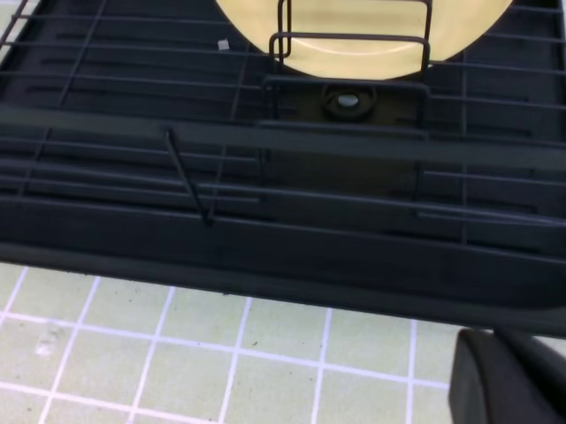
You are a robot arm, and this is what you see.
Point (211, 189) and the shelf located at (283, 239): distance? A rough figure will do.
6 centimetres
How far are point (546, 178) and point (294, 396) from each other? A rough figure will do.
22 centimetres
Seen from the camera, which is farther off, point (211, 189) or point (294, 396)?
Point (211, 189)
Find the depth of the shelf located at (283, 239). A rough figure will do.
35 centimetres
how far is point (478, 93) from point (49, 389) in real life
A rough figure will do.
35 centimetres
